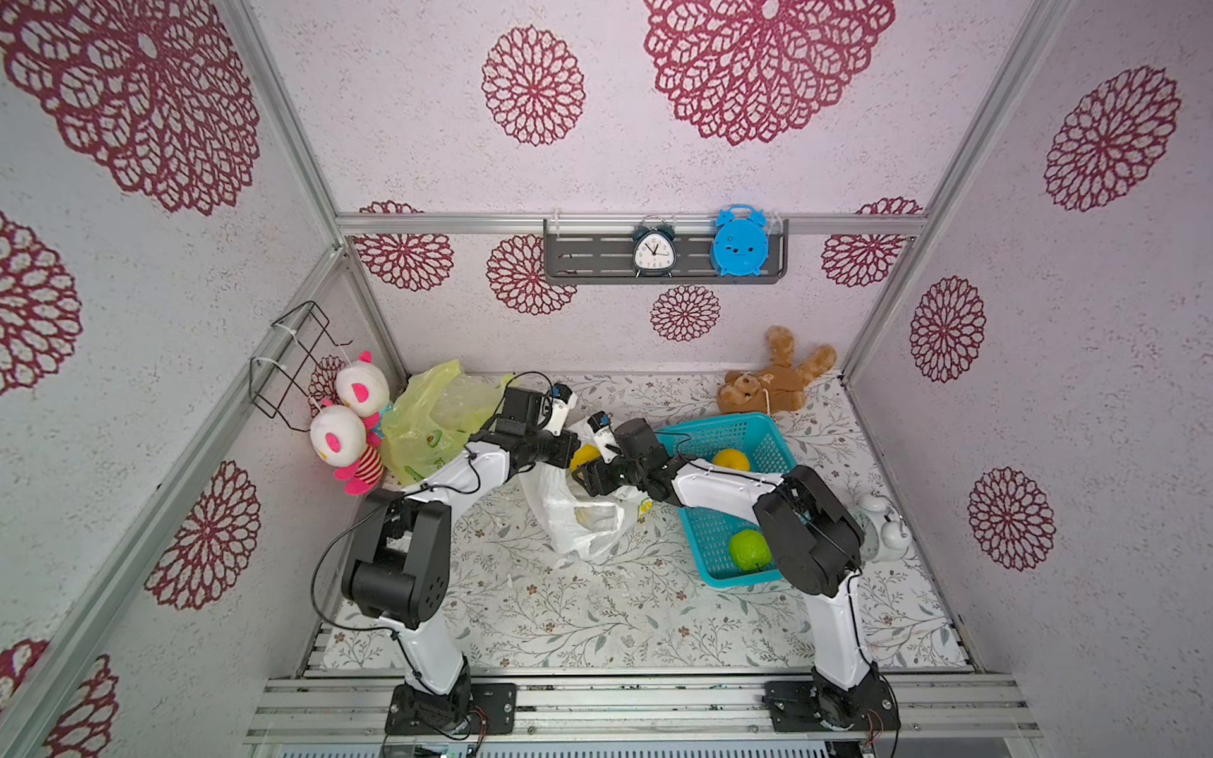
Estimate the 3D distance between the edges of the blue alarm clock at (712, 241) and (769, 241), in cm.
10.8
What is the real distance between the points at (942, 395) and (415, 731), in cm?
113.7
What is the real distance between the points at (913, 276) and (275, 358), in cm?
125.7
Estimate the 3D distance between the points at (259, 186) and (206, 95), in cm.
12.9
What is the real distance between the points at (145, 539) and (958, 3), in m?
1.317
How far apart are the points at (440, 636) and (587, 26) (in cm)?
90.7
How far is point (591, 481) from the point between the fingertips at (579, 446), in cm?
9.5
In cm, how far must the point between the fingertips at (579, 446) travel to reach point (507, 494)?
20.3
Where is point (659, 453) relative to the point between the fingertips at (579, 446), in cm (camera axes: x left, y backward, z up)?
-14.2, 15.6, -0.3
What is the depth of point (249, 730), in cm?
74.6
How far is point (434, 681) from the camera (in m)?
0.614
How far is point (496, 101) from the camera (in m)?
0.797
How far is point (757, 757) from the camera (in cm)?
72.1
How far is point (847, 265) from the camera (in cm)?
104.7
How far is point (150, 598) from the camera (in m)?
0.584
